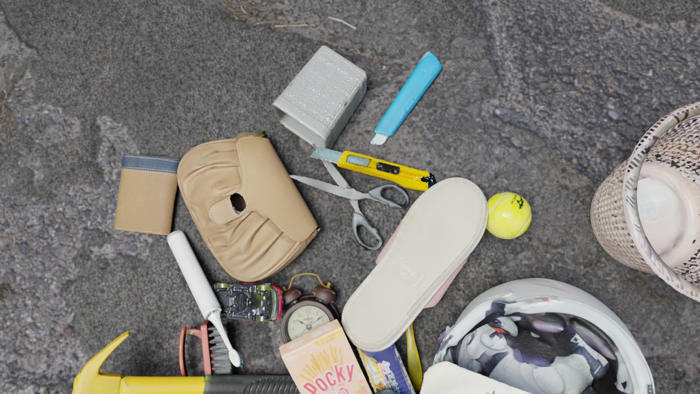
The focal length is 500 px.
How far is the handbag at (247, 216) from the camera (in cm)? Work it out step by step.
Edge pixels: (206, 142), (281, 270)
Real size across the line of sight ~ 20.4 cm
Size in pixels = sqrt((281 - 206)**2 + (270 - 142)**2) = 148 px
Depth = focal length * real size / size in pixels = 500 * 20.4 / 148 = 68.9 cm
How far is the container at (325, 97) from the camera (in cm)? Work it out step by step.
Edge pixels: (346, 58), (295, 135)
Real size across the line of sight ~ 13.0 cm
Size in pixels = sqrt((346 - 295)**2 + (135 - 58)**2) = 92 px
Depth = focal length * real size / size in pixels = 500 * 13.0 / 92 = 70.7 cm
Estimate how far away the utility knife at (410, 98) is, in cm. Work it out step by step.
Edge pixels: (436, 56), (377, 145)
Real size across the line of sight ~ 15.7 cm
Size in pixels = sqrt((436 - 377)**2 + (145 - 56)**2) = 107 px
Depth = focal length * real size / size in pixels = 500 * 15.7 / 107 = 73.4 cm
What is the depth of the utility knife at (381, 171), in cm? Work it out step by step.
Edge pixels: (312, 152), (434, 184)
Real size across the line of sight ~ 17.7 cm
Size in pixels = sqrt((434 - 312)**2 + (184 - 152)**2) = 126 px
Depth = focal length * real size / size in pixels = 500 * 17.7 / 126 = 70.2 cm
